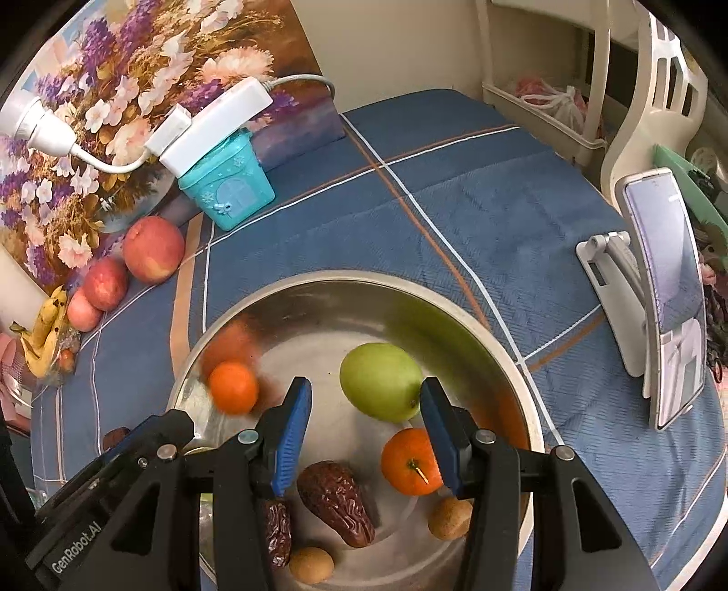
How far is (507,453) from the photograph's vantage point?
0.214 feet

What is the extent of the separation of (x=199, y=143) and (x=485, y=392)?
28.7 cm

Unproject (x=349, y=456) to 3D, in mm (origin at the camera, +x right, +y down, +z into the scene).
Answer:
(-8, 85, 149)

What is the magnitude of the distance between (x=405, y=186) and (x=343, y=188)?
0.193 ft

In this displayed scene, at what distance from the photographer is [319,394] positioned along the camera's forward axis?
6.68 inches

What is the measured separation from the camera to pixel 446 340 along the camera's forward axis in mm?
145

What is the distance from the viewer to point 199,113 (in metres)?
0.176

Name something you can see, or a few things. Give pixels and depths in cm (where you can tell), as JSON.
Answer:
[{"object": "stand", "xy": [618, 318]}, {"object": "green fruit", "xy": [381, 381], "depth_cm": 11.9}, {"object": "steel bowl", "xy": [505, 361], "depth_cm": 12.0}]

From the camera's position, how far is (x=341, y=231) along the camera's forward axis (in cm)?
21.9

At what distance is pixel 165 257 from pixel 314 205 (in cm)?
17.0

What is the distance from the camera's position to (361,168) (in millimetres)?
254

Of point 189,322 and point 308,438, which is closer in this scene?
point 308,438

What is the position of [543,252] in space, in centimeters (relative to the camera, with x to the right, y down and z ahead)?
(13.3, -4.4, 17.1)

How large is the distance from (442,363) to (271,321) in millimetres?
111

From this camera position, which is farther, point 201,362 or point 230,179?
point 230,179

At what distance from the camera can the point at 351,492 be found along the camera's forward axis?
118 millimetres

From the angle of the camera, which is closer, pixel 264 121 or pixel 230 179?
pixel 230 179

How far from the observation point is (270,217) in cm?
25.1
